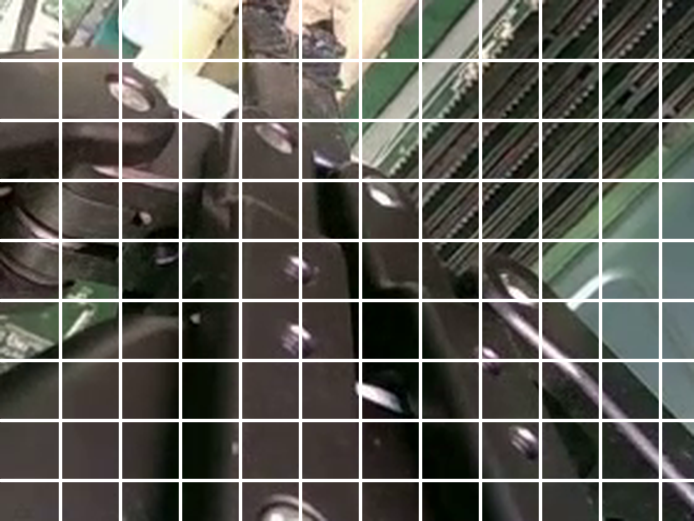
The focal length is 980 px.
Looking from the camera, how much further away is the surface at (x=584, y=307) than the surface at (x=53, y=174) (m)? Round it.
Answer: 0.11
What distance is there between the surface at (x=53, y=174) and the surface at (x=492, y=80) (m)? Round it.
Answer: 0.11
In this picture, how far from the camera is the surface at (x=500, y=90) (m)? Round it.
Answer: 0.19
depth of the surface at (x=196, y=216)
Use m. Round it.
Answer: 0.11
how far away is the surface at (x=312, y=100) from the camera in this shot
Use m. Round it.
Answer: 0.15
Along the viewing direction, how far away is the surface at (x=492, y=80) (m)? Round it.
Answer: 0.19
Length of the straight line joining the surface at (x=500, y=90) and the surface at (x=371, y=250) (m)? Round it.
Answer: 0.08
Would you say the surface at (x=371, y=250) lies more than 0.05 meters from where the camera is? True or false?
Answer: true
